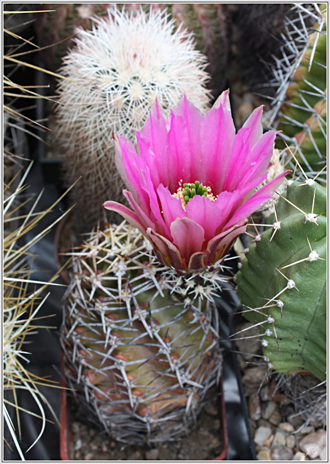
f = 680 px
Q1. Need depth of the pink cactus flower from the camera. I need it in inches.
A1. 9.5 inches

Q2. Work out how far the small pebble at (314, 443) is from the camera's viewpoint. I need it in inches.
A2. 11.3 inches

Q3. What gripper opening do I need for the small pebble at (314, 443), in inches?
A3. 0.5 inches

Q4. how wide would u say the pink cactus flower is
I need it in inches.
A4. 2.3 inches

